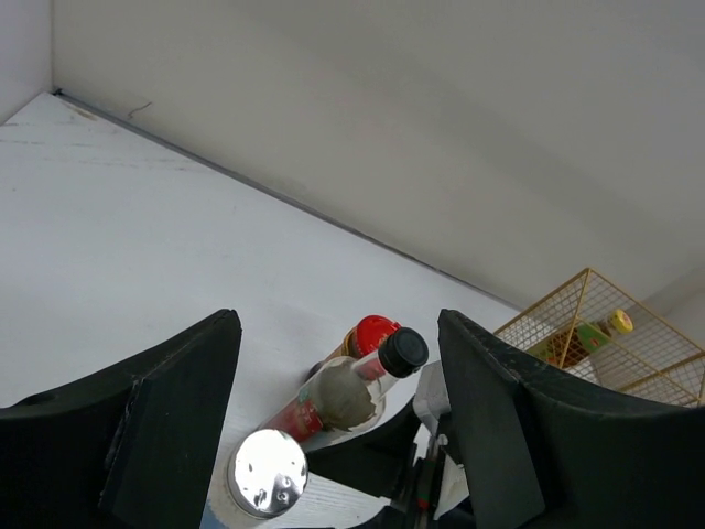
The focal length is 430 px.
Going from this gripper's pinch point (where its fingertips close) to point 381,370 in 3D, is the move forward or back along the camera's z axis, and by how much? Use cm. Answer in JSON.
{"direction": "forward", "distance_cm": 16.3}

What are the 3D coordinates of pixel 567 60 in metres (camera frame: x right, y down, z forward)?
(0.284, -0.281, 0.569)

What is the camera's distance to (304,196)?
73.9 cm

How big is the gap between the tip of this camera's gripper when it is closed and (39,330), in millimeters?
401

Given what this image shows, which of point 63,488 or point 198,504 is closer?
point 63,488

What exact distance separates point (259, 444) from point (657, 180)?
2.444 feet

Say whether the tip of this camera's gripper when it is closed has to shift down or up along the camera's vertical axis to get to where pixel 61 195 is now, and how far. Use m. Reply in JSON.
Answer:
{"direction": "up", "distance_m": 0.106}

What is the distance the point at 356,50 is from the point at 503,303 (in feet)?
1.893

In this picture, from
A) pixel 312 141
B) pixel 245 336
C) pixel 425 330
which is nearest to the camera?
pixel 245 336

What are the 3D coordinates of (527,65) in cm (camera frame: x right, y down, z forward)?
(23.1, -27.6, 57.5)

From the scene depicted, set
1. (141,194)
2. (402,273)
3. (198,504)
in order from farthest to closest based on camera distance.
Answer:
(402,273) → (141,194) → (198,504)

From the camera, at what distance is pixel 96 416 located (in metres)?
0.065

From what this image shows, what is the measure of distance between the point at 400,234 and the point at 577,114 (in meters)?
0.339

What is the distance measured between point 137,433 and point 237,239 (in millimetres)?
555

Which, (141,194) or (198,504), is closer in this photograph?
(198,504)

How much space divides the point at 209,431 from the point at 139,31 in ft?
1.995

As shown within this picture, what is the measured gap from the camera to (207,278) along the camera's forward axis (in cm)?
54.8

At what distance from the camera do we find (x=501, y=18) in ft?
1.750

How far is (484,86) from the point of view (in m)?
0.597

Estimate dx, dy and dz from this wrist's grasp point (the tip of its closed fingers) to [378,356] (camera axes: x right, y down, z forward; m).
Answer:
(0.022, 0.045, 0.161)

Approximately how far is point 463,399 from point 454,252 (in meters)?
0.739

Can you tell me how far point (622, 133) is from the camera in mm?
646

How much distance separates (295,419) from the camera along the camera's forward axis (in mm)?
371

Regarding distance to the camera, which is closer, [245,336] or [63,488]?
[63,488]

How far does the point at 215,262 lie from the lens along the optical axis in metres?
0.568

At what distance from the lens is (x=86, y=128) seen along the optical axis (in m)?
0.586

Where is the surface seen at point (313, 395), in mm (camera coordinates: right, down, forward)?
(-34, 102, 353)
